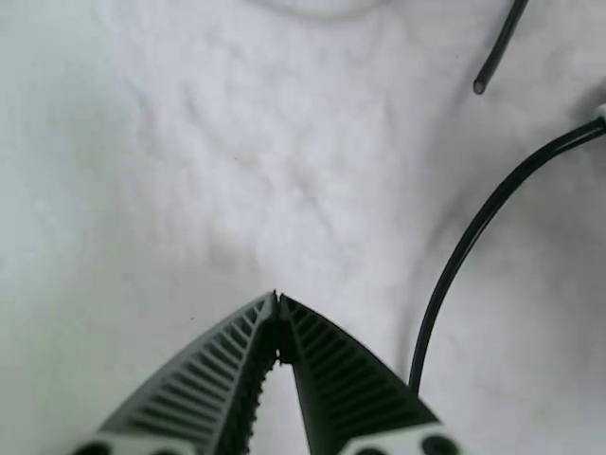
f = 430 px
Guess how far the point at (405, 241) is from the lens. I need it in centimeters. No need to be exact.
15 cm
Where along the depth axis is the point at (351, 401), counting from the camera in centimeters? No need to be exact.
9 cm
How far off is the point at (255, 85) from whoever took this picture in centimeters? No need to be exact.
16 cm
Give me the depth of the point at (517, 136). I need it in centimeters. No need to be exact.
14 cm
